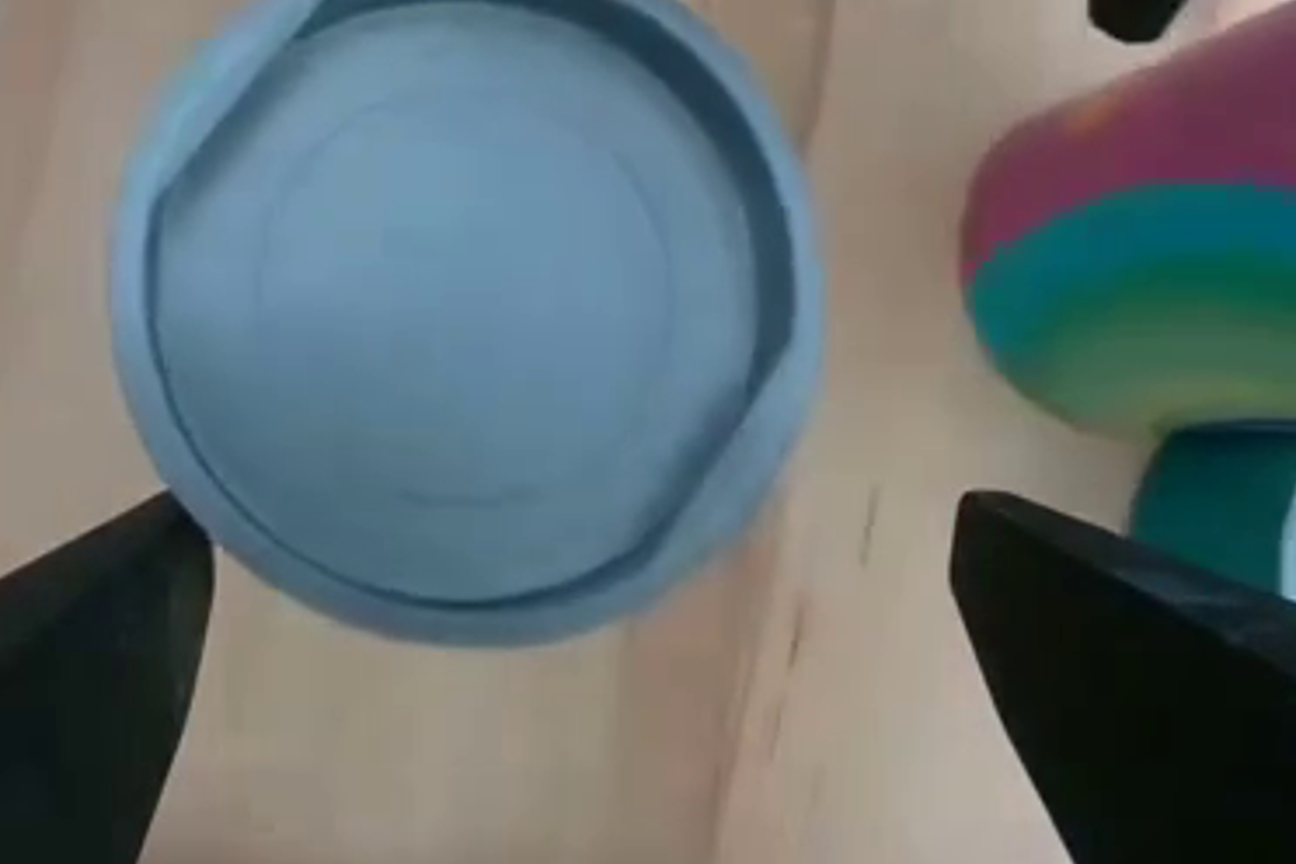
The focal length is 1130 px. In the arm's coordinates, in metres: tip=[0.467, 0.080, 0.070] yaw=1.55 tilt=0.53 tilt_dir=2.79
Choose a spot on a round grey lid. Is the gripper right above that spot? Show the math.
Round grey lid: pixel (468, 276)
Where the gripper would land: (602, 531)
Error right in the image ≈ -0.014 m
Error up in the image ≈ 0.024 m
Image right, in the arm's axes = (cos(yaw), sin(yaw)) = (cos(1.55), sin(1.55)) = (0.021, 1.000)
Image up, in the arm's axes = (-sin(yaw), cos(yaw)) = (-1.000, 0.021)
Move = error right × image right + error up × image up = -0.014 × (0.021, 1.000) + 0.024 × (-1.000, 0.021) = (-0.024, -0.013) m
New position = tip + move = (0.467, 0.080) + (-0.024, -0.013) = (0.443, 0.067) m
Distance to move = √((-0.024)² + (-0.013)²) = 0.027 m
Lined up (within 0.02 m)? 0.027 ≥ 0.02, so no
